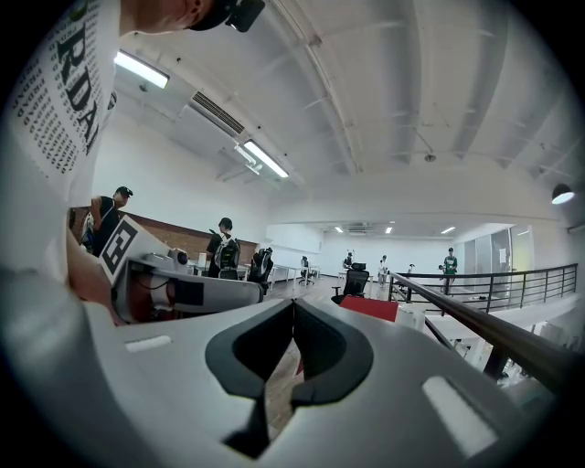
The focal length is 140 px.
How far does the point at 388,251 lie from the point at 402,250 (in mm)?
585

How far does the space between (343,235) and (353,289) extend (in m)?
3.947

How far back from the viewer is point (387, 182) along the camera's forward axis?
2.608m

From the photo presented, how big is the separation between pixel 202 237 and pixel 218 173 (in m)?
1.544

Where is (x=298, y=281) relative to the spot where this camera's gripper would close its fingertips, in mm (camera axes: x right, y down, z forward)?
(183, 1911, 5314)

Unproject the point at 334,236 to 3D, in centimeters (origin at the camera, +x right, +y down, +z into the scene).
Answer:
(182.8, 15.5, 614.6)

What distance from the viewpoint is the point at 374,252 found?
5.414m

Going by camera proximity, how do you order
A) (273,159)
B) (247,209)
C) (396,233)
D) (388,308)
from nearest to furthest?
1. (388,308)
2. (273,159)
3. (247,209)
4. (396,233)

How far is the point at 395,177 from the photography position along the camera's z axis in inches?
99.32

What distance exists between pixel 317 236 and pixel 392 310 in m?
5.429

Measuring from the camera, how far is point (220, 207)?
301.2 cm

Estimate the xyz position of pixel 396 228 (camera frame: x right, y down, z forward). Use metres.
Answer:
(4.359, -0.169, 5.092)

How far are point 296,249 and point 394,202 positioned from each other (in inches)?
150.17

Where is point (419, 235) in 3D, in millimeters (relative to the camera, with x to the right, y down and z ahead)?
(5154, 101, 4528)

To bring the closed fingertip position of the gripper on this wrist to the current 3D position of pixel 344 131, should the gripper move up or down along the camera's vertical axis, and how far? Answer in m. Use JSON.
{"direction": "up", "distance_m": 1.689}

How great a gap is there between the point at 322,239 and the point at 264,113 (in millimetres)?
5271

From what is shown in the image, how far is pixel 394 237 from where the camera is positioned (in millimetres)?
5084

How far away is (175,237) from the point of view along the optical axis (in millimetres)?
2228

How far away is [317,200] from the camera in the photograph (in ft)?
11.248

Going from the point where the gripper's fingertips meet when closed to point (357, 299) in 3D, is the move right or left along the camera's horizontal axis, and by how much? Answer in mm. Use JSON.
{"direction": "right", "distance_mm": 692}

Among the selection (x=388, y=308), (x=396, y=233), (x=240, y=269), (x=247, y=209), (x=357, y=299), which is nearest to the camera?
(x=388, y=308)

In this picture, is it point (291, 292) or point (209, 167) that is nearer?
point (209, 167)

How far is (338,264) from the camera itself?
586.9cm

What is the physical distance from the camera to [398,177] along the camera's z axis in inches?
97.72

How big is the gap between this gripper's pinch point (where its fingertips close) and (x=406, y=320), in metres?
0.646

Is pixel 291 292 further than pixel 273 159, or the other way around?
pixel 291 292
